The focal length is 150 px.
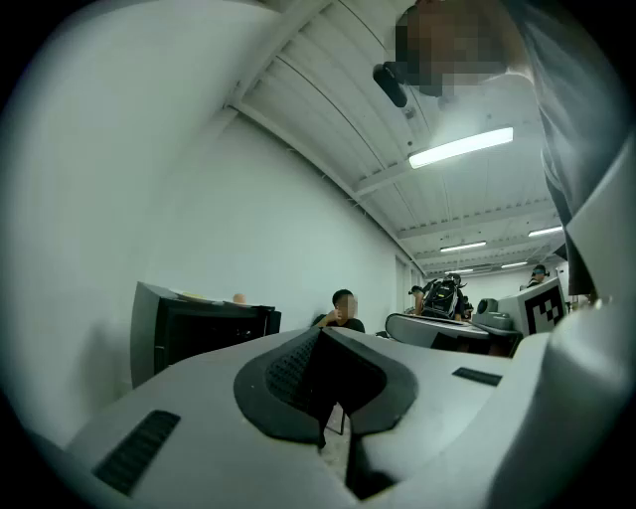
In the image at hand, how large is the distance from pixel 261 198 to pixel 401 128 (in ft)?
5.43

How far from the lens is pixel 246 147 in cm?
118.6

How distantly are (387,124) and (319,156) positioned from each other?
0.85 metres

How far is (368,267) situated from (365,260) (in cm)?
13.5

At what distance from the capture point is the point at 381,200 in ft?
7.85

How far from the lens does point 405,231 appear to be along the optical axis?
3114 mm

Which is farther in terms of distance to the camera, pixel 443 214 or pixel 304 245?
pixel 443 214

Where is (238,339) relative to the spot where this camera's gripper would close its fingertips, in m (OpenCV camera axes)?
(-0.301, 0.259, 0.351)

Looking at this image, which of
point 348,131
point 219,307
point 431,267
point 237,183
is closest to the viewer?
point 219,307

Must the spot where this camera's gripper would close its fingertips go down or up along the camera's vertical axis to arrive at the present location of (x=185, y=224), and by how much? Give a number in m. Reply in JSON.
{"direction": "up", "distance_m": 0.253}

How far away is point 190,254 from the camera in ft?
2.71

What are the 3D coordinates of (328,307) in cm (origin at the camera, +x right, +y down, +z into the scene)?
(10.5, 60.7, 161.6)

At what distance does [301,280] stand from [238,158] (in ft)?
4.24

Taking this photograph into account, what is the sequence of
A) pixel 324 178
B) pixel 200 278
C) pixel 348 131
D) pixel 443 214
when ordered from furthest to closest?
pixel 443 214 → pixel 324 178 → pixel 348 131 → pixel 200 278

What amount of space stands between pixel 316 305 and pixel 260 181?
4.398 ft

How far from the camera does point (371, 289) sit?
2.31 meters

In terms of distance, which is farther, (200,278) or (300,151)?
(300,151)

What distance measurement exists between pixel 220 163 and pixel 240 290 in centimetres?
106.0

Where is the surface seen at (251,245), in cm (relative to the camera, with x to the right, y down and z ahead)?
(-54.2, -6.8, 115.0)

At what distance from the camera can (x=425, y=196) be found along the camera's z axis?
209.9cm

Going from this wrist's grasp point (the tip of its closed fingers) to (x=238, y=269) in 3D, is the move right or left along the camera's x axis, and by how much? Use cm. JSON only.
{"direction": "left", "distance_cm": 61.9}

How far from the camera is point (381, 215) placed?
2.65 m

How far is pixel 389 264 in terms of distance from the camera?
295.5 cm

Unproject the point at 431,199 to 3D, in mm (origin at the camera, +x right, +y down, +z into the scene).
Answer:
(1920, -925, 2122)

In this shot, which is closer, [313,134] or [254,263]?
[254,263]

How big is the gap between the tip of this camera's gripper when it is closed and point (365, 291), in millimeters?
2242

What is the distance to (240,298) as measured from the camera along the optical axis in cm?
45.8
